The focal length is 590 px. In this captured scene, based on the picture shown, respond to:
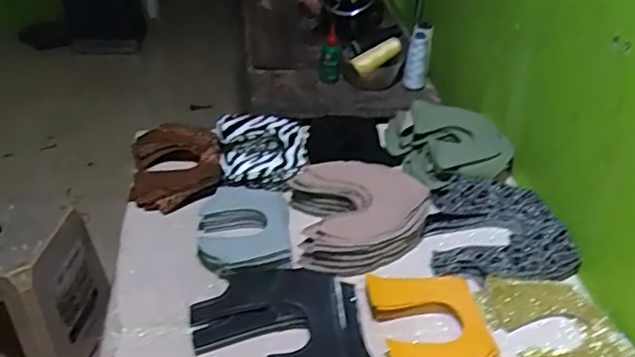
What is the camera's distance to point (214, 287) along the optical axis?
0.72 m

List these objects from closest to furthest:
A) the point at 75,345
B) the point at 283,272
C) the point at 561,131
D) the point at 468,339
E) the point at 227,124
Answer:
the point at 468,339, the point at 283,272, the point at 561,131, the point at 227,124, the point at 75,345

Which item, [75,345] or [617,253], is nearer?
[617,253]

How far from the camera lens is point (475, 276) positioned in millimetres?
754

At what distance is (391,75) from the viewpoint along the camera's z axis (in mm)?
1150

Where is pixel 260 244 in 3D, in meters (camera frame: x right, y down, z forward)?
(-0.073, 0.085, 0.758)

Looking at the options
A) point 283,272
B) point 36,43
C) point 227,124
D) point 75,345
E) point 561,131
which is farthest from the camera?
point 36,43

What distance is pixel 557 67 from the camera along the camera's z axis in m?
0.81

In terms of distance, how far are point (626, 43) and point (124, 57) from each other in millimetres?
2260

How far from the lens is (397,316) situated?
27.76 inches

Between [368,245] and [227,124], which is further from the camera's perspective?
[227,124]

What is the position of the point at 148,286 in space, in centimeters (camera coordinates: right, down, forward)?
(-21.5, 13.6, 74.6)

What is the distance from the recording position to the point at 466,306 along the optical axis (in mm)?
696

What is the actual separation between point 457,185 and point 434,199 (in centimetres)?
5.0

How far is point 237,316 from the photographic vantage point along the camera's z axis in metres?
0.69

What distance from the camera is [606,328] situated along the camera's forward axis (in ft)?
2.23

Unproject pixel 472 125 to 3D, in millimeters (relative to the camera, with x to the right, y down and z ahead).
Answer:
(248, -84, 941)

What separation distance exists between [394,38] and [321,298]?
2.115 feet

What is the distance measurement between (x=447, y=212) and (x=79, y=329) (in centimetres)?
99.0

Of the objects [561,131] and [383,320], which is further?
[561,131]

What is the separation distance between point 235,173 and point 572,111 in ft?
1.55

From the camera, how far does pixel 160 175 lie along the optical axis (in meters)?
0.90

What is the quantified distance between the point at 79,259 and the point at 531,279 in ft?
3.52
